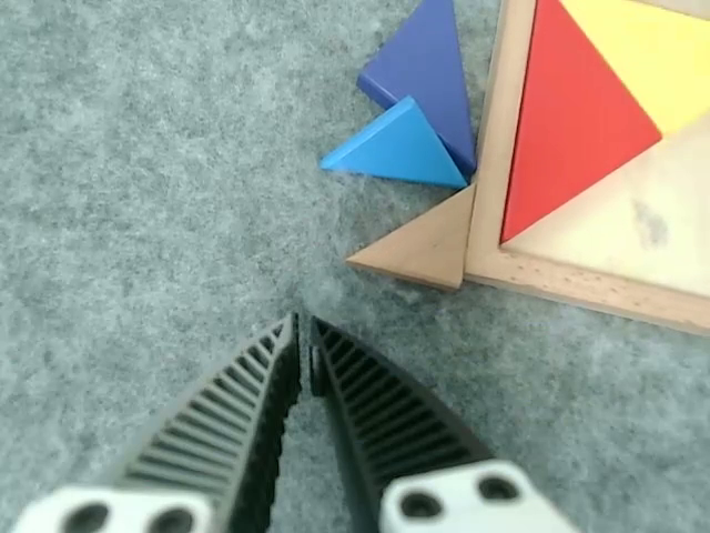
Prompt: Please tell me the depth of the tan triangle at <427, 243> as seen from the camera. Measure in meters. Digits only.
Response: 0.152

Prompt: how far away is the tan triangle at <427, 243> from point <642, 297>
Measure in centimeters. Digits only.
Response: 6.8

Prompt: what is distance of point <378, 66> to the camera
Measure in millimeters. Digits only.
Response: 161

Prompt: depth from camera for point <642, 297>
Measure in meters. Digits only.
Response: 0.155

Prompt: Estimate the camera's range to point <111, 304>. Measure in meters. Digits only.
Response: 0.142

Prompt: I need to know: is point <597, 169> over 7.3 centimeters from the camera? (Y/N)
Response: Y

